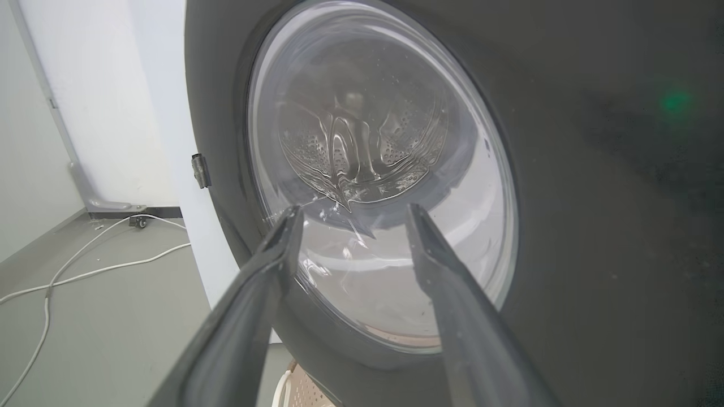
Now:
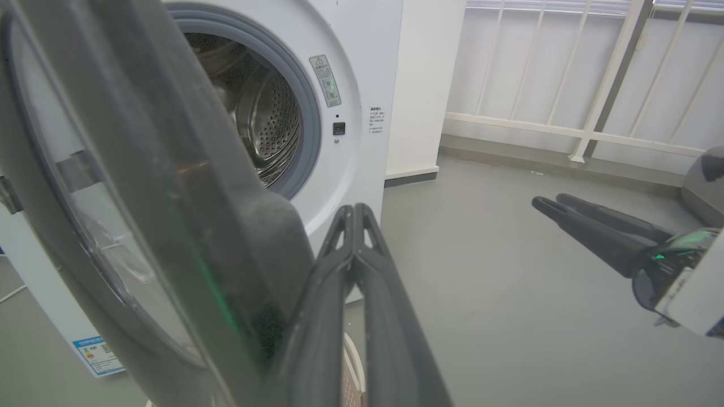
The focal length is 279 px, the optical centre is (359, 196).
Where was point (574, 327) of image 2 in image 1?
out of view
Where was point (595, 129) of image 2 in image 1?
out of view
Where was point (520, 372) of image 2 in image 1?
out of view
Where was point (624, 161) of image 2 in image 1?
out of view
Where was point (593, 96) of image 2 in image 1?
out of view
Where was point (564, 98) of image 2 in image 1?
out of view
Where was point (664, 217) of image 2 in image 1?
out of view
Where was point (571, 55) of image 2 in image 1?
out of view
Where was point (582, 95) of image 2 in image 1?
out of view
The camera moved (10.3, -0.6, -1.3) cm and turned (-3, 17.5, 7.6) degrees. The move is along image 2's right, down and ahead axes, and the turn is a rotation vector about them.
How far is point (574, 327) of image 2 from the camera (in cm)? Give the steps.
In image 1: out of view, so can't triangulate
Depth ~ 70.1 cm
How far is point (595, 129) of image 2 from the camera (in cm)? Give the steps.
In image 1: out of view, so can't triangulate
Depth ~ 148.6 cm
